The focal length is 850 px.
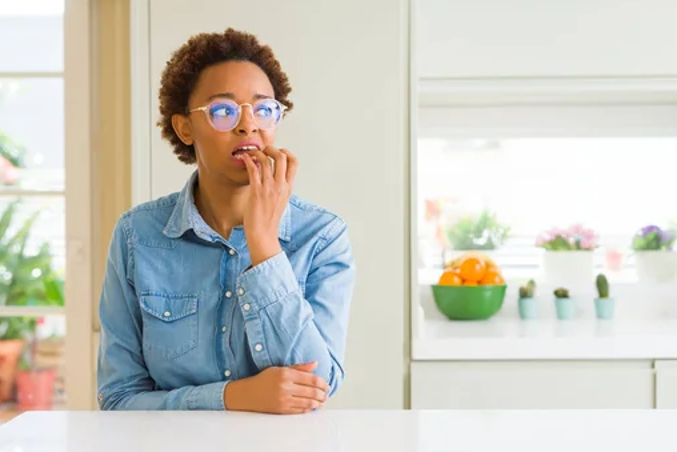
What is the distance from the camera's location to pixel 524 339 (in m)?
2.47

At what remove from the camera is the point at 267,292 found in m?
1.41

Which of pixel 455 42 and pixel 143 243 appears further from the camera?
pixel 455 42

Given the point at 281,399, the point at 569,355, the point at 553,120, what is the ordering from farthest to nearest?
the point at 553,120 > the point at 569,355 > the point at 281,399

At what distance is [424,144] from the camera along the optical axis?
3239 mm

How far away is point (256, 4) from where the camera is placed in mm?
2453

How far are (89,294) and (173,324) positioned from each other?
4.25 ft

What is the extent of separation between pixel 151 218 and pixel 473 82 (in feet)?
4.92

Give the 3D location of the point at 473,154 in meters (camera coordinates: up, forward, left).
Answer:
(0.27, 3.25, -0.51)

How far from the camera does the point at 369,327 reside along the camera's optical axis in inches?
96.9

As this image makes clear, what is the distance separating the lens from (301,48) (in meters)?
2.45

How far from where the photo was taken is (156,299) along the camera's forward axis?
4.88 feet

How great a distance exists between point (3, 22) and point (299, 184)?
1.16 m

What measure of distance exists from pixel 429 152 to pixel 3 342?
5.47 ft

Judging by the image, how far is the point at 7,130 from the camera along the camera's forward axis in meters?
2.79

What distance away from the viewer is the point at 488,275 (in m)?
2.96

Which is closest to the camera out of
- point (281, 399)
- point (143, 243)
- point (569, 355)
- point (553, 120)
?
point (281, 399)

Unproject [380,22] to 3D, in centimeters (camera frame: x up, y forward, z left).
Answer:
(59, 245, -12)

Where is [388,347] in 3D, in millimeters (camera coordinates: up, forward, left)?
(-352, 2461, -145)

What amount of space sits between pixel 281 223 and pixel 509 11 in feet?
5.03

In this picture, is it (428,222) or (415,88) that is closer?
(415,88)

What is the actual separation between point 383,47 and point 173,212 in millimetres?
1093

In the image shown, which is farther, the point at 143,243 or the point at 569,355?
the point at 569,355
